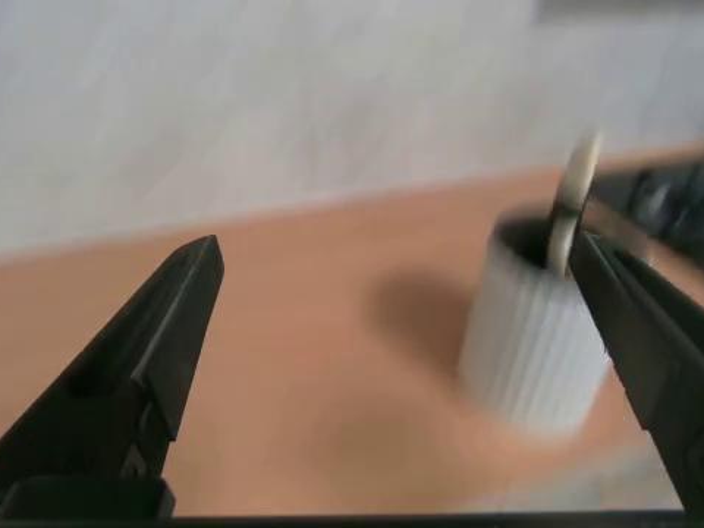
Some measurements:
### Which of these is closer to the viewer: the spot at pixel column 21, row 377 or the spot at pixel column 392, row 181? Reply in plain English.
The closer one is the spot at pixel column 21, row 377.

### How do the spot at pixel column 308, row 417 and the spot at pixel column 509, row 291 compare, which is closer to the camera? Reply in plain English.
The spot at pixel column 509, row 291, by the look of it.

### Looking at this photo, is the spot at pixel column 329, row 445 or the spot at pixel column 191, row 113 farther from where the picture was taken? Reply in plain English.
The more distant is the spot at pixel column 191, row 113.

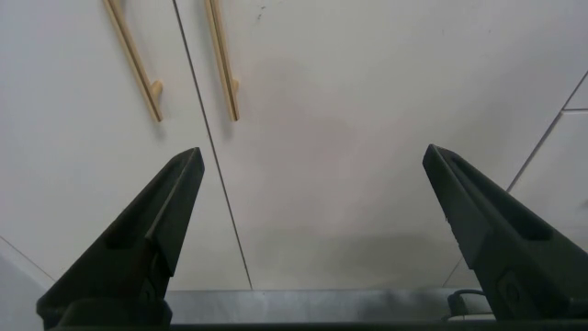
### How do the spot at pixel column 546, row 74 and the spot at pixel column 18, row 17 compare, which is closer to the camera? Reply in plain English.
The spot at pixel column 18, row 17, by the look of it.

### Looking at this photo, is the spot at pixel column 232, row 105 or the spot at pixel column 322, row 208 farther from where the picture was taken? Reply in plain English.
The more distant is the spot at pixel column 322, row 208.

